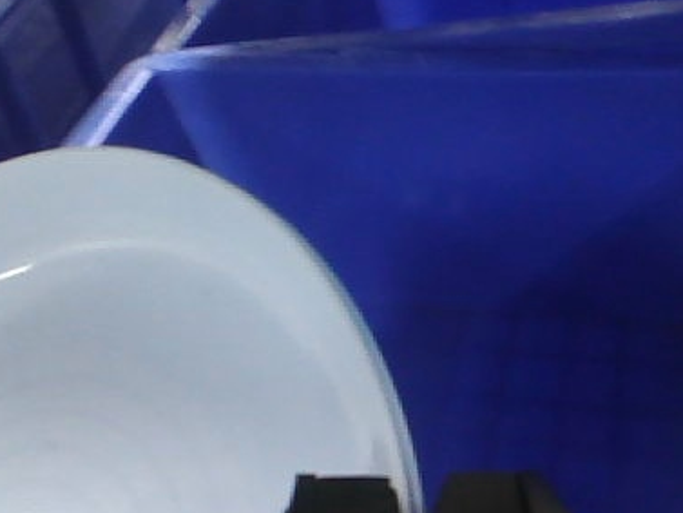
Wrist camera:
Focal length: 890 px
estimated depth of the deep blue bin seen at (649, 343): 51.5 centimeters
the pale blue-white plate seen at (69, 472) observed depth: 16.7 centimeters
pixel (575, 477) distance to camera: 46.1 centimeters
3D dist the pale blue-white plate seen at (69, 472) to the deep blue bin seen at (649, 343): 41.8 centimeters
